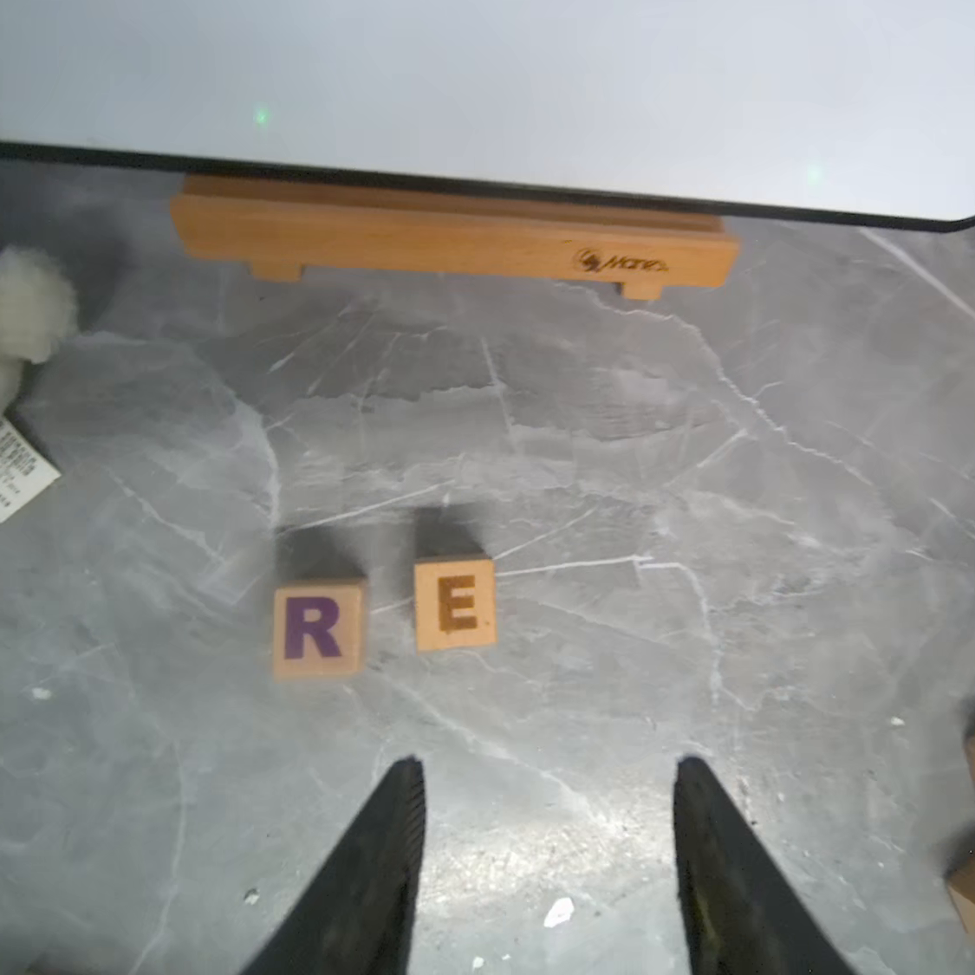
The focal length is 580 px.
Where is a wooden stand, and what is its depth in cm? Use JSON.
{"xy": [282, 225], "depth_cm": 18.4}
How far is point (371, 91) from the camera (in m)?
0.176
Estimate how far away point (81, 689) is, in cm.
21.1
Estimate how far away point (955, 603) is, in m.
0.290
